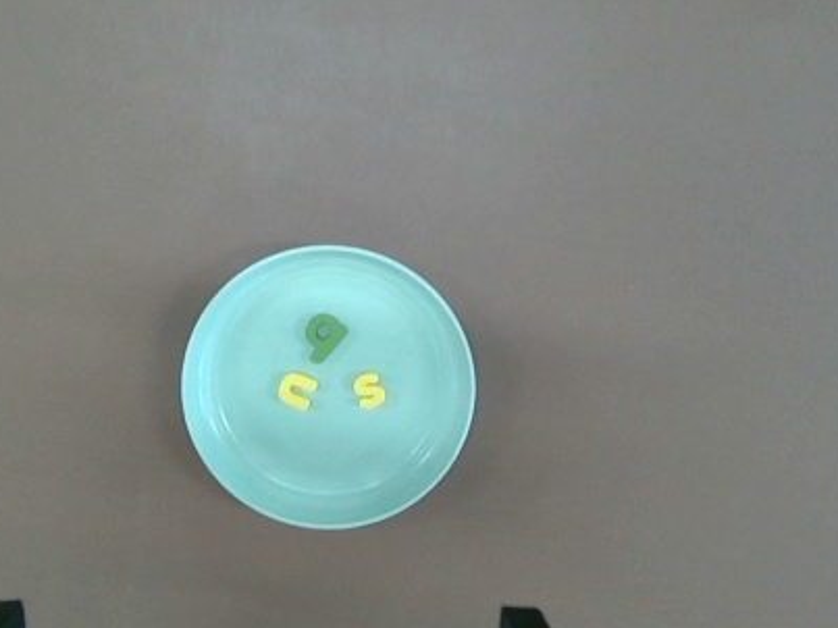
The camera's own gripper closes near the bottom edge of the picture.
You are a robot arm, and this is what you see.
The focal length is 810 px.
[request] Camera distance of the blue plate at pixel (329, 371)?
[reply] 56.5 cm.
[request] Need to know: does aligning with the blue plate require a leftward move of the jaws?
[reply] No.
